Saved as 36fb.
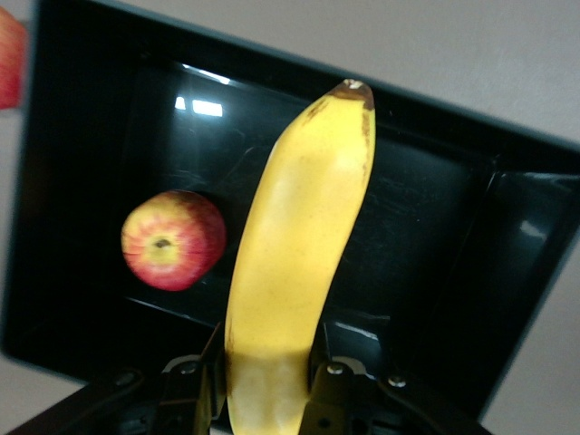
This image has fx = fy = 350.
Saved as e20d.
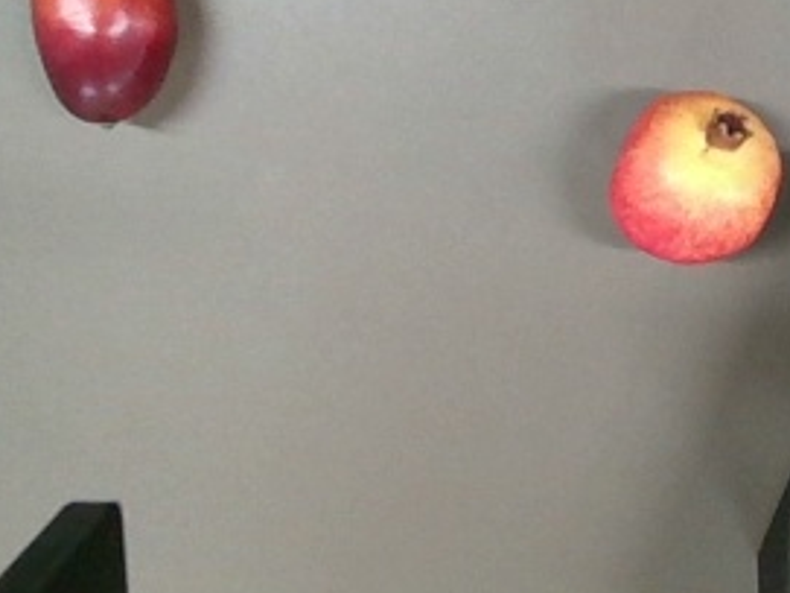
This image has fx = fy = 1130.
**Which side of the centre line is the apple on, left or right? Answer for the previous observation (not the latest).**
left

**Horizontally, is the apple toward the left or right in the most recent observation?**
right

